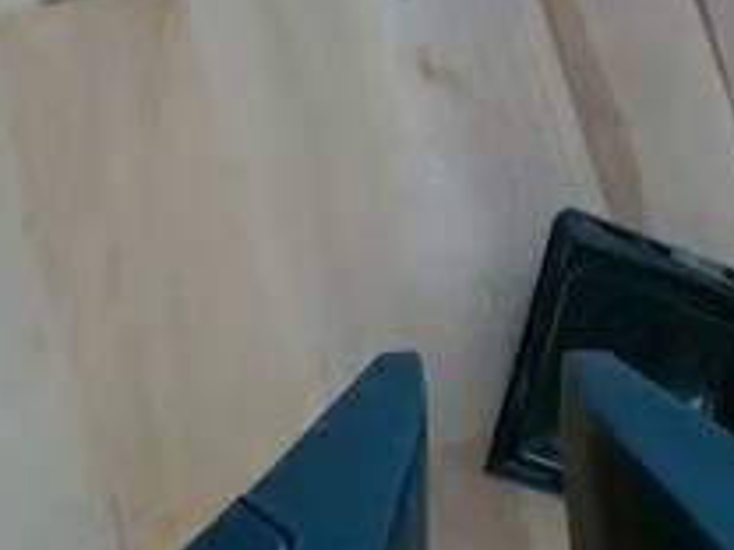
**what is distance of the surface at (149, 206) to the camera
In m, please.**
Estimated at 0.265 metres.

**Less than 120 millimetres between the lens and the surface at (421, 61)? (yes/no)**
no

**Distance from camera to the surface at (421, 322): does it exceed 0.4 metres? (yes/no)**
no

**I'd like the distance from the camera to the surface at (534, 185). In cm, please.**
Roughly 28.4 centimetres from the viewpoint.

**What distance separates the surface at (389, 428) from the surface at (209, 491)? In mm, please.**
Estimated: 176 millimetres.

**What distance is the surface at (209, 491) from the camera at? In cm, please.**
It's 25.6 centimetres away.

